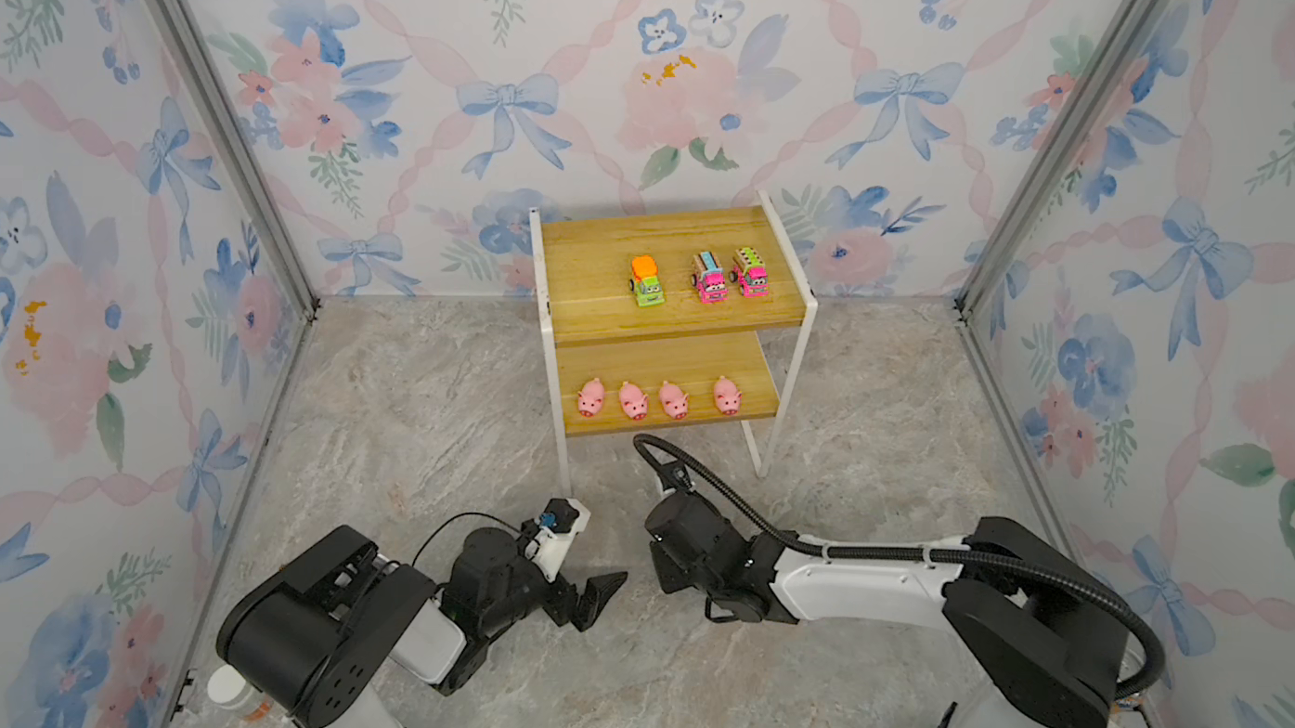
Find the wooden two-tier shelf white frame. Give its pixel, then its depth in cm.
(678, 318), 75.3 cm
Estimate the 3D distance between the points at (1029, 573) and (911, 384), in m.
0.701
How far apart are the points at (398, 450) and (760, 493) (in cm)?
53.7
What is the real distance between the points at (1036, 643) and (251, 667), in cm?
52.4
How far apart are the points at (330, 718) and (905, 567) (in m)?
0.433
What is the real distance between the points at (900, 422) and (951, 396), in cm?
10.5
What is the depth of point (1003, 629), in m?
0.460
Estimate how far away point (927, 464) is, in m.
1.021
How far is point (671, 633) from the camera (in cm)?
87.0
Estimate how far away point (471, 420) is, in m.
1.071
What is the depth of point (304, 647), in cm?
46.6
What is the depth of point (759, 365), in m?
0.935
